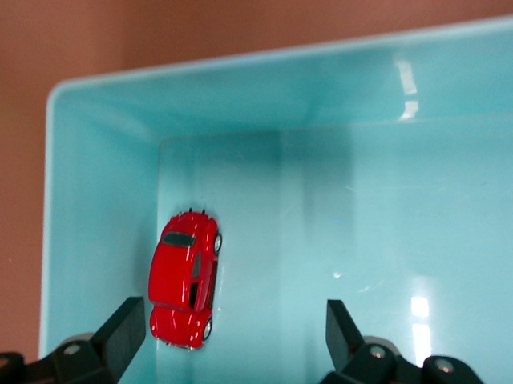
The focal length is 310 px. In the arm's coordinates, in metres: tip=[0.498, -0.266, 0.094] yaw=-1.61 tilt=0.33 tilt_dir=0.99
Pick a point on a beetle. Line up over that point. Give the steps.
Beetle: at (184, 278)
Spot straight below the gripper: (275, 272)
Error right in the picture ≈ -0.057 m
Error up in the picture ≈ 0.001 m
Picture right, in the arm's axes = (cos(yaw), sin(yaw)) = (cos(-1.61), sin(-1.61)) = (-0.039, -0.999)
Picture up, in the arm's axes = (-sin(yaw), cos(yaw)) = (0.999, -0.039)
Move = error right · picture right + error up · picture up = -0.057 · (-0.039, -0.999) + 0.001 · (0.999, -0.039) = (0.003, 0.057) m
New position = tip + move = (0.498, -0.266) + (0.003, 0.057) = (0.501, -0.209) m
Length of the move = √(0.003² + 0.057²) = 0.057 m
Lined up before the move (within 0.02 m)? 0.057 ≥ 0.02, so no
